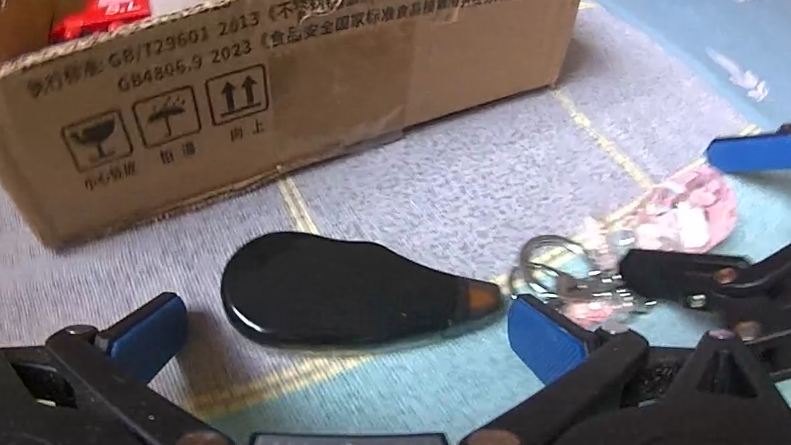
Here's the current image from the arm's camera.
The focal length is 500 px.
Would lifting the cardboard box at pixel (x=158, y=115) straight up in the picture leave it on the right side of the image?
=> no
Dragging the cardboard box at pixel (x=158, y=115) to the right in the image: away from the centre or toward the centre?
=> toward the centre
